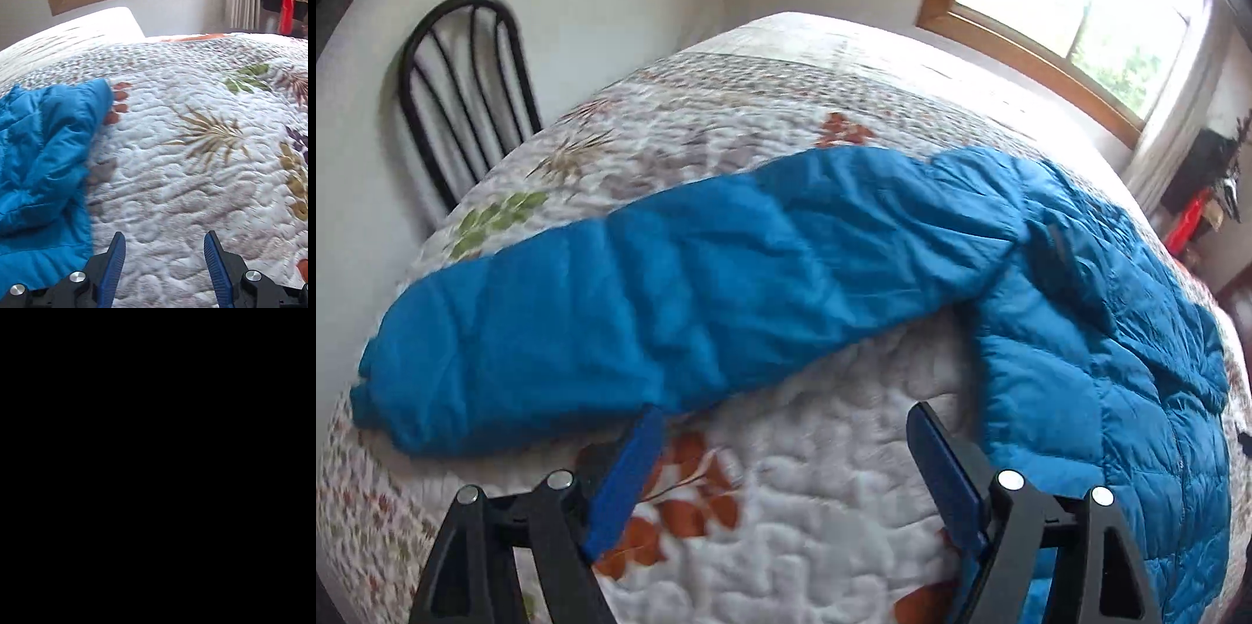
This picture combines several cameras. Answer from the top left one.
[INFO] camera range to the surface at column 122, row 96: 11.1 inches.
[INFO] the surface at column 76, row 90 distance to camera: 8.5 inches.
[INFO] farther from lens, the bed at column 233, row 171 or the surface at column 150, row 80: The surface at column 150, row 80.
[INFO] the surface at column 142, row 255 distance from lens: 5.7 inches.
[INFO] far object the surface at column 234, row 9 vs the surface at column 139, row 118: The surface at column 234, row 9.
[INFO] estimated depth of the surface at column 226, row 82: 12.7 inches.
